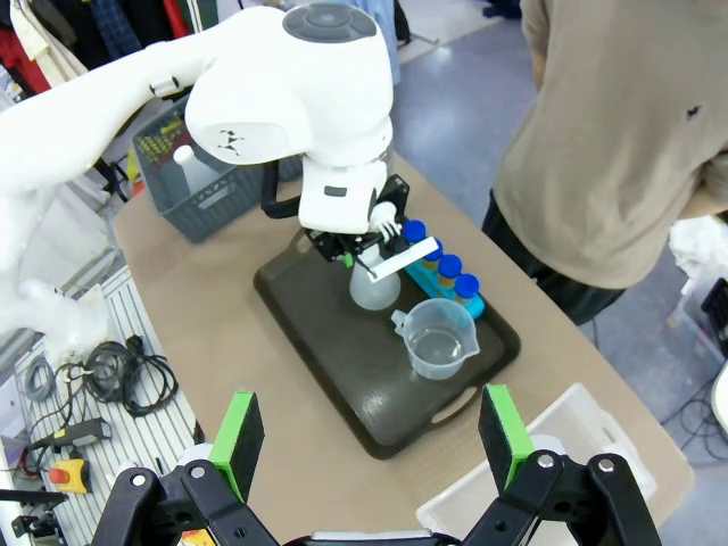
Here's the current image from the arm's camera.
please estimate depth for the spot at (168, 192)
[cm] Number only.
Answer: 86.0
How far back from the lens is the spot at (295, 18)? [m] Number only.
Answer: 0.270
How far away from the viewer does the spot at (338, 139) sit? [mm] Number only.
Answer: 329
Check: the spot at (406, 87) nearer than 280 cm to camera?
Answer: yep
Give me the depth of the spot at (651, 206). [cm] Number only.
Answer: 48.4
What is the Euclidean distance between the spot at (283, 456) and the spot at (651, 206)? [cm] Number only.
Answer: 66.8
